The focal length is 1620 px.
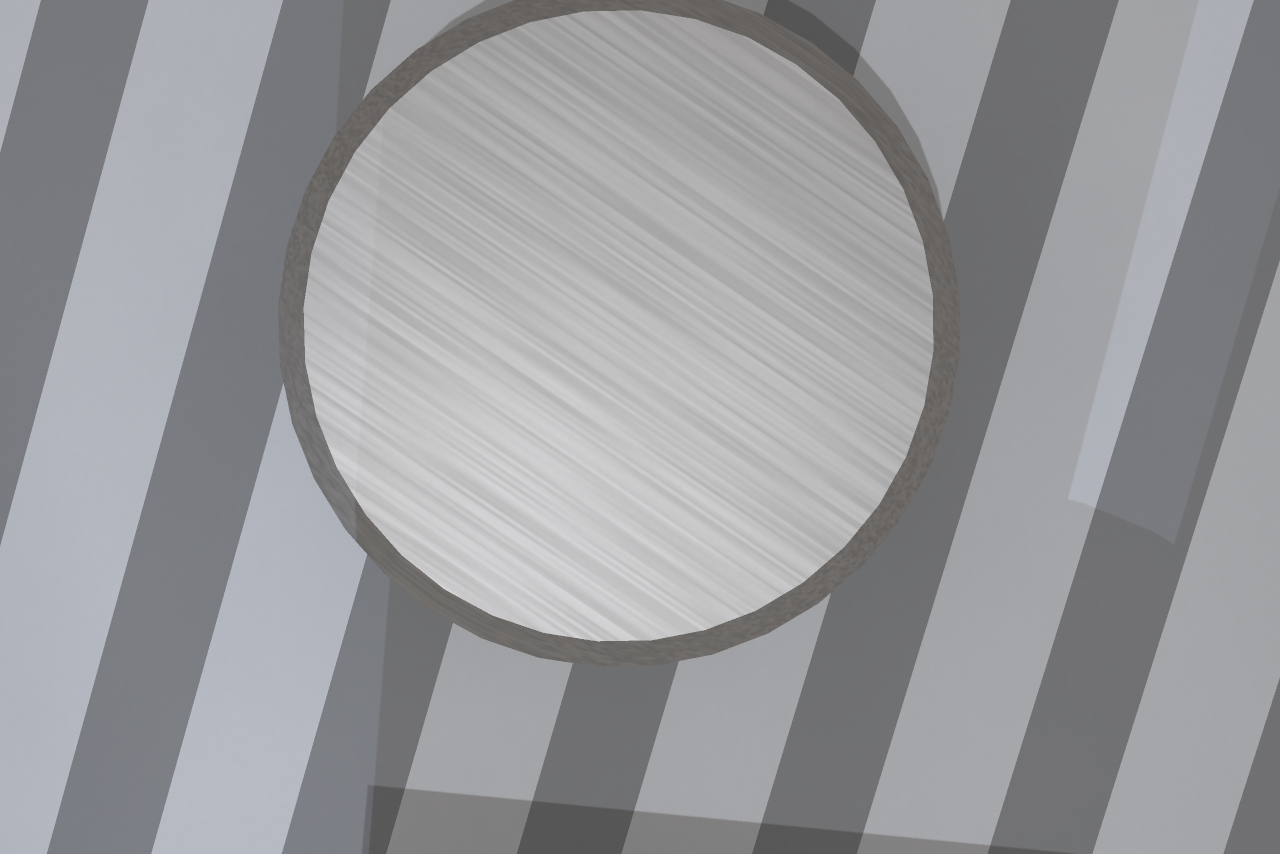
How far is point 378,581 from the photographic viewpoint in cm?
23.5

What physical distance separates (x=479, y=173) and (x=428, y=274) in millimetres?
14

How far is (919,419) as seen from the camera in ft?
0.650

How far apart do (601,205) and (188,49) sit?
73mm

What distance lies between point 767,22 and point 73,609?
0.129 metres

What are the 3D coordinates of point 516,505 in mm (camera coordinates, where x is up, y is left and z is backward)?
(-10, 15, -199)

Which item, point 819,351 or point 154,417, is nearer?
point 819,351

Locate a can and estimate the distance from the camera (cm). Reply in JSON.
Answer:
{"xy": [619, 327], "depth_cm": 19.8}

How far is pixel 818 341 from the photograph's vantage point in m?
0.198

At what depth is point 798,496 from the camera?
0.199m

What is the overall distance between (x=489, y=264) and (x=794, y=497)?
4.7 cm

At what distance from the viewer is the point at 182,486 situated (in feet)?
0.768

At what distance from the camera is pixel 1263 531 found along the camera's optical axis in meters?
0.234

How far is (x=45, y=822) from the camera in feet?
0.778

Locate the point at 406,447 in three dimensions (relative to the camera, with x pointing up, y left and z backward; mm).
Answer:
(-3, 29, -199)

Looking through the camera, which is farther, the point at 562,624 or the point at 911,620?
the point at 911,620

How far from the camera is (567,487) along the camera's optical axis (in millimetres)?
199
